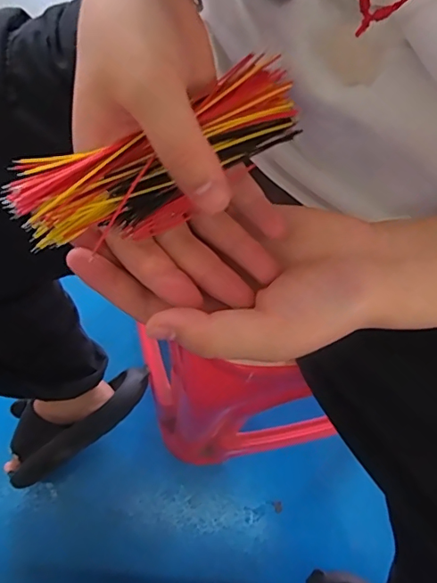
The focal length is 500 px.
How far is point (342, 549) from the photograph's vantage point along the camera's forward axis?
0.735m

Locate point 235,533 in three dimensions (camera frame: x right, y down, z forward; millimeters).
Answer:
(27, 370, 758)

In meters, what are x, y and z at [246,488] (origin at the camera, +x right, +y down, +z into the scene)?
(0.044, 0.306, 0.775)

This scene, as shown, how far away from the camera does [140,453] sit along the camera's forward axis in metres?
0.798

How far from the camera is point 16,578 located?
72.3 centimetres

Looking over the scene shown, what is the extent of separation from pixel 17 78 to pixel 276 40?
190mm

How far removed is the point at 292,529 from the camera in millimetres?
755

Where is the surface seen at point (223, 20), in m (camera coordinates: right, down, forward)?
(0.003, -0.150, 0.285)

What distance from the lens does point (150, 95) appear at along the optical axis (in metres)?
0.178

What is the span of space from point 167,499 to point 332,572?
26.6 cm

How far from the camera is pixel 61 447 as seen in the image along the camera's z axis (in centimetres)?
66.7

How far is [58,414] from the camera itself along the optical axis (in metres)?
0.684

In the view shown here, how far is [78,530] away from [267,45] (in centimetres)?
74.3

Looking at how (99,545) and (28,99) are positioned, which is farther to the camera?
(99,545)

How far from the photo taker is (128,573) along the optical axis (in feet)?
2.421

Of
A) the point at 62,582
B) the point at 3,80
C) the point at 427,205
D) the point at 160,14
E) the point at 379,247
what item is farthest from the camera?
the point at 62,582

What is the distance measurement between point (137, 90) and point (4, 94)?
0.206 metres

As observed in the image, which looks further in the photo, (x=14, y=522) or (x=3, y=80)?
(x=14, y=522)

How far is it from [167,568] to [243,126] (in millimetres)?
716

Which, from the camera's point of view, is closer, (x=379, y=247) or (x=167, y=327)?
(x=167, y=327)

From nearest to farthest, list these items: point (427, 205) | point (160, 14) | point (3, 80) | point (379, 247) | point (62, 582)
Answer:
point (160, 14)
point (379, 247)
point (427, 205)
point (3, 80)
point (62, 582)

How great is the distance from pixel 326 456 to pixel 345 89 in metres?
0.650

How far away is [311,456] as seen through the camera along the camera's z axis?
77.9 centimetres
